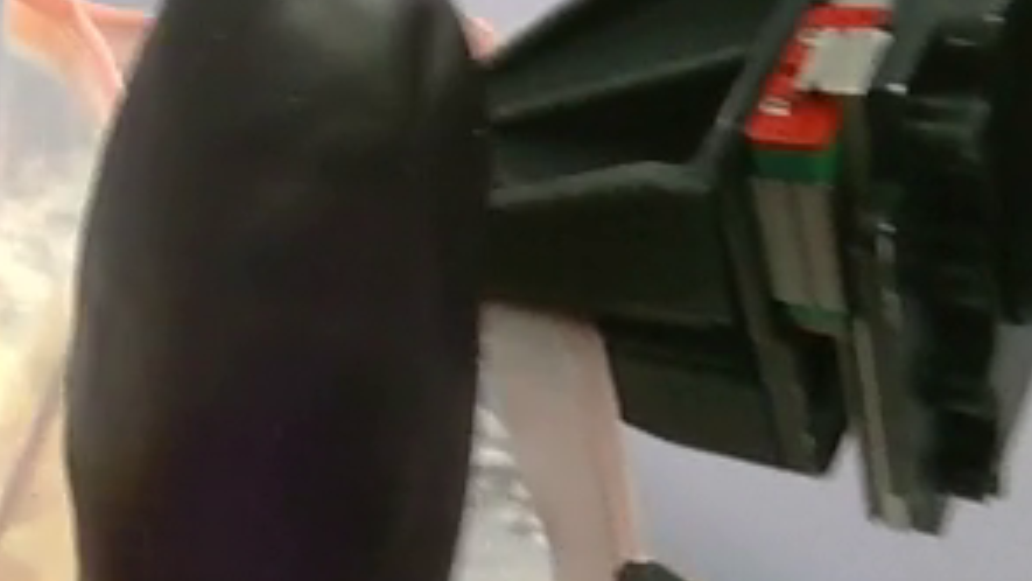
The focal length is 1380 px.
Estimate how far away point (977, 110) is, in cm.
12.9
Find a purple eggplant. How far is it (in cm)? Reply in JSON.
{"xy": [278, 348], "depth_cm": 10.2}
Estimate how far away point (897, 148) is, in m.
0.131
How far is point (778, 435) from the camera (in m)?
0.168
